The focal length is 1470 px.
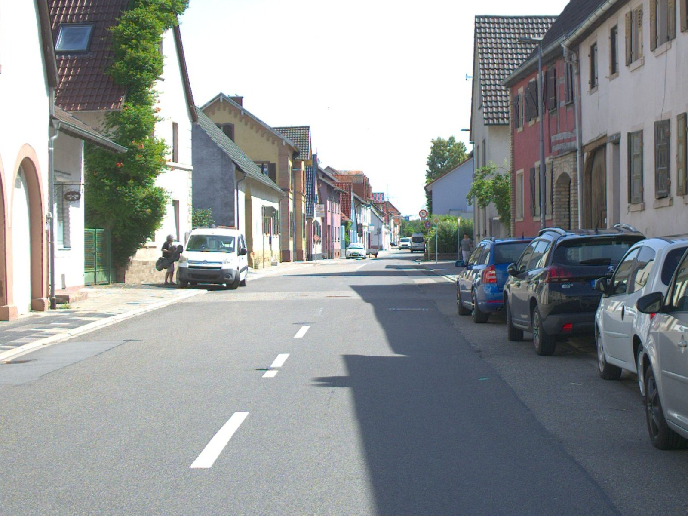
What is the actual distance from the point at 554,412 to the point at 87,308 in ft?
61.7

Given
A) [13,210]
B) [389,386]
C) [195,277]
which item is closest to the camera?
[389,386]

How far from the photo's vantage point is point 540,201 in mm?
43973

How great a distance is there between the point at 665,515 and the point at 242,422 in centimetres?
456

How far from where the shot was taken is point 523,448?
10673 mm

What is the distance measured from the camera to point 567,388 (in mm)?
14649

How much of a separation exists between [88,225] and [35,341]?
59.7ft

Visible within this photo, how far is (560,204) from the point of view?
4001cm

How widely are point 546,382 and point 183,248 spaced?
30.9 meters

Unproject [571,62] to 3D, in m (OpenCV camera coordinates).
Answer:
(5.86, -5.01, 37.92)

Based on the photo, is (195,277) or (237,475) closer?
(237,475)

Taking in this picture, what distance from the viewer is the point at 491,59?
64403 mm

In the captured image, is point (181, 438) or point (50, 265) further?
point (50, 265)

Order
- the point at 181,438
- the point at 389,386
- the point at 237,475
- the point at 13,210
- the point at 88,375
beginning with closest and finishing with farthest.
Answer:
the point at 237,475, the point at 181,438, the point at 389,386, the point at 88,375, the point at 13,210

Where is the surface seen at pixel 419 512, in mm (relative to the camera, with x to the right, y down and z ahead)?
(423, 1405, 8194)

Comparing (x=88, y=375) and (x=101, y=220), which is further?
(x=101, y=220)

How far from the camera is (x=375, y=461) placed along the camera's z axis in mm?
9814

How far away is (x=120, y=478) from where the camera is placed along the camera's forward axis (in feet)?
30.1

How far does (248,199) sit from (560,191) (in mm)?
27042

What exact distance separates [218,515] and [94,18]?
40625 millimetres

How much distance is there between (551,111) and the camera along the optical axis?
41.4 meters

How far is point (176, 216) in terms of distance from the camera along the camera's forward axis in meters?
44.7

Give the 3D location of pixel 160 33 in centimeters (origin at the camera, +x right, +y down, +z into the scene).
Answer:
(-565, -684, 4527)
